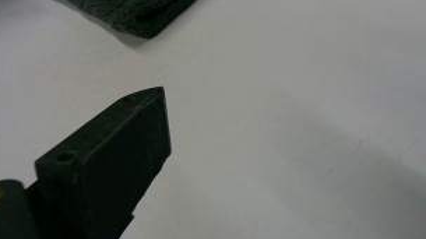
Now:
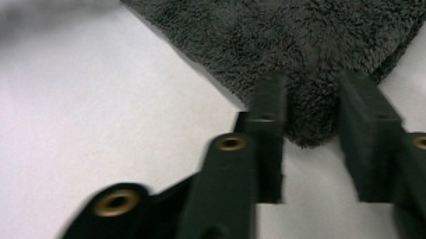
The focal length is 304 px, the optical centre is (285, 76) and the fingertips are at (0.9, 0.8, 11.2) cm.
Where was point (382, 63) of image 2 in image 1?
out of view
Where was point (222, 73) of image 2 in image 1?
[99, 10]
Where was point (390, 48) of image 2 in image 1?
out of view
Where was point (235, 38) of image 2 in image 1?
out of view
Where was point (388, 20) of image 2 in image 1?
out of view
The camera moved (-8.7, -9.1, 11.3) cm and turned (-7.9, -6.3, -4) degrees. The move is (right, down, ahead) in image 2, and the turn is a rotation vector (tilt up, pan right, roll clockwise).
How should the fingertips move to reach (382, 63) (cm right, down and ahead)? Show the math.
In image 1: out of view, so can't triangulate
Depth by eye ~ 10.9 cm
Right of the camera = (x - centre x) * depth / focal length = (382 - 285) * 10.9 / 304 = 3.5 cm
Down from the camera = (y - centre y) * depth / focal length = (63 - 76) * 10.9 / 304 = -0.5 cm
From the fingertips = (right, down, depth) - fingertips = (3.5, -0.5, 10.9) - (0.9, 0.8, 11.2) = (2.6, -1.3, -0.3) cm
Between the fingers? maybe
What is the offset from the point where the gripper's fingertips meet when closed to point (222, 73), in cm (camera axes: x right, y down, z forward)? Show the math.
In image 1: (99, 10)
Lens distortion: small
Corrected for the turn = (99, 10) rotated by (7.9, 6.3, 4) degrees = (142, -42)
Shift in y = -42 - 73 = -115 px
Pixels from centre = -42 - 76 = -118 px
Depth = (focal length * move down - pixels from centre * move ahead) / shift = (304 * (-9.1) - (-118) * 11.3) / (-115) = (-2766.4 - (-1333.4)) / (-115) = -1433 / (-115) = 12.5 cm
Right of the camera = (x - centre x) * depth / focal length = (222 - 285) * 12.5 / 304 = -2.6 cm
Down from the camera = (y - centre y) * depth / focal length = (73 - 76) * 12.5 / 304 = -0.1 cm
From the fingertips = (right, down, depth) - fingertips = (-2.6, -0.1, 12.5) - (0.9, 0.8, 11.2) = (-3.5, -0.9, 1.3) cm
Between the fingers? maybe
